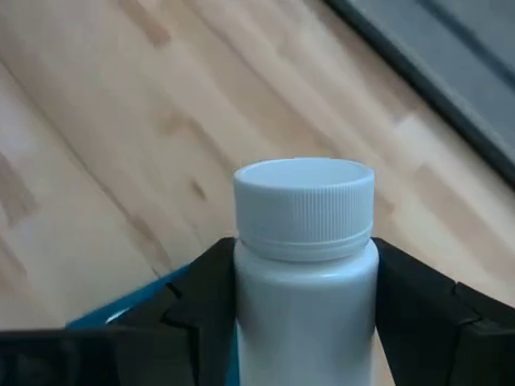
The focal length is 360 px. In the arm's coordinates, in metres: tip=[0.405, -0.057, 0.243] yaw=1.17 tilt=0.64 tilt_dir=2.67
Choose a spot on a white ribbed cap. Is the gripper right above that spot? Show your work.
White ribbed cap: pixel (304, 196)
Going straight down, the gripper lands at: (309, 256)
Error right in the image ≈ -0.007 m
Error up in the image ≈ 0.008 m
Image right, in the arm's axes = (cos(yaw), sin(yaw)) = (cos(1.17), sin(1.17)) = (0.390, 0.921)
Image up, in the arm's axes = (-sin(yaw), cos(yaw)) = (-0.921, 0.390)
Move = error right × image right + error up × image up = -0.007 × (0.390, 0.921) + 0.008 × (-0.921, 0.390) = (-0.010, -0.003) m
Goal = tip + move = (0.405, -0.057) + (-0.010, -0.003) = (0.395, -0.060) m
Distance to move = √((-0.010)² + (-0.003)²) = 0.010 m
Lined up (within 0.02 m)? 0.010 < 0.02, so yes
